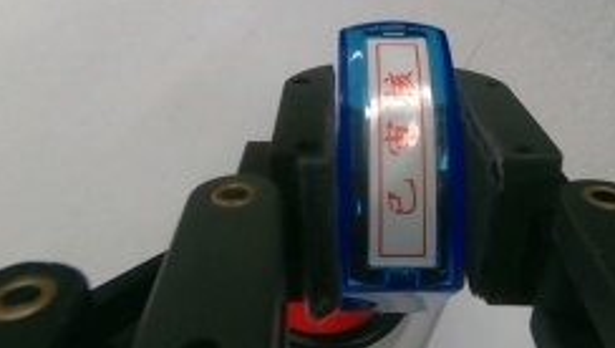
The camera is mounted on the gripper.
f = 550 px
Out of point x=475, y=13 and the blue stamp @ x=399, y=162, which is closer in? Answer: The blue stamp @ x=399, y=162.
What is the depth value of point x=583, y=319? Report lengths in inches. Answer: 2.9 inches.
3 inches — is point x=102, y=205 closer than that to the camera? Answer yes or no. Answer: No.
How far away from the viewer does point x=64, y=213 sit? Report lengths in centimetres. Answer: 19.7 centimetres.
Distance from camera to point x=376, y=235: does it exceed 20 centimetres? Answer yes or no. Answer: No.
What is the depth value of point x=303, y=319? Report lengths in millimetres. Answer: 174 millimetres.
